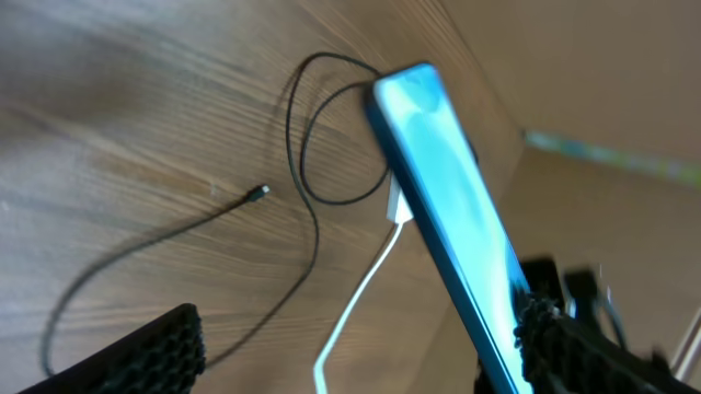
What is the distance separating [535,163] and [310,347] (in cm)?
71.6

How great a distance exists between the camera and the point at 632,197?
2.553 ft

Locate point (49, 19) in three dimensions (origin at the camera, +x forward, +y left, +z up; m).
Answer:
(0.271, 0.232, 0.137)

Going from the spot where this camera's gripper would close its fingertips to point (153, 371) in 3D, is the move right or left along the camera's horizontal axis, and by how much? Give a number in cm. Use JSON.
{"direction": "left", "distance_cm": 3.8}

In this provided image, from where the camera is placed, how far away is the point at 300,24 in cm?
41.1

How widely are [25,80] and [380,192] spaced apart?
455 millimetres

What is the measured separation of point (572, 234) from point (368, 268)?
0.517 meters

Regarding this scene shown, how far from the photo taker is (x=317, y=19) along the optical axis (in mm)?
422

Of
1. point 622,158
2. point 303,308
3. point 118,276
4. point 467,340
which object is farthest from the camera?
point 467,340

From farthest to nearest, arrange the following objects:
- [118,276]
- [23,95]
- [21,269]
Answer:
1. [118,276]
2. [21,269]
3. [23,95]

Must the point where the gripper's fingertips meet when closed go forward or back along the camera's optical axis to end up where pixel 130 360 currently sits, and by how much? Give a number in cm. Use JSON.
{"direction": "back", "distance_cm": 3.2}

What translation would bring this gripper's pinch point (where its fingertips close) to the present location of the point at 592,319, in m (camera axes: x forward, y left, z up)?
(0.128, -0.154, -0.043)

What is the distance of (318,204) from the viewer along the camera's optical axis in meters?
0.518

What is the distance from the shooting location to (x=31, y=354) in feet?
1.099

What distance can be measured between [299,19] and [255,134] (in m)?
0.141

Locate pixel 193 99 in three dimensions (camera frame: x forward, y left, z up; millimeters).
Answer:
(358, 160, 100)

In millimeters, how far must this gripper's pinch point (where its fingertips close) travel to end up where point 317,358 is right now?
601

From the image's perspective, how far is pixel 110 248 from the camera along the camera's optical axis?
35.1cm

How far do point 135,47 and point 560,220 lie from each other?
0.895 metres

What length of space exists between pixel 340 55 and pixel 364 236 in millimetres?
297

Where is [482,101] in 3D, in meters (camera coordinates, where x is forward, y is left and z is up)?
(0.733, -0.270, 0.199)

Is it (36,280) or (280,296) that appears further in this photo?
(280,296)

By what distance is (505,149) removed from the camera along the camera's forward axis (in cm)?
87.5

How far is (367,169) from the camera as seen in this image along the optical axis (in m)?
0.565

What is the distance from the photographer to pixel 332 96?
47.4cm

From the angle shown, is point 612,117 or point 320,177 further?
point 612,117

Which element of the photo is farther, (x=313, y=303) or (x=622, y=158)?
(x=622, y=158)
